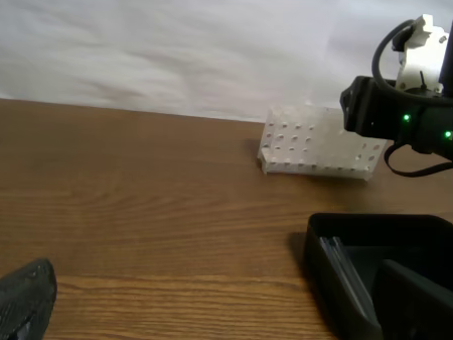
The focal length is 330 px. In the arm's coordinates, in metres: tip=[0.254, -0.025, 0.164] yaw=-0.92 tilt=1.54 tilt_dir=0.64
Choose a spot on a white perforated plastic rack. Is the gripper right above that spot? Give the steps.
White perforated plastic rack: pixel (309, 147)
Spot straight below the gripper: below the image
Offset right in the image ~ 0.143 m
Offset up in the image ~ 0.381 m
Image right, in the arm's axes = (cos(yaw), sin(yaw)) = (cos(-0.92), sin(-0.92)) = (0.606, -0.796)
Image up, in the arm's axes = (-sin(yaw), cos(yaw)) = (0.796, 0.606)
Move = offset right * image right + offset up * image up = 0.143 * (0.606, -0.796) + 0.381 * (0.796, 0.606) = (0.390, 0.117) m
Target = tip + move = (0.254, -0.025) + (0.390, 0.117) = (0.644, 0.092) m
Length of the move = sqrt(0.390**2 + 0.117**2) = 0.407 m
Lined up (within 0.02 m)? 0.407 >= 0.02, so no
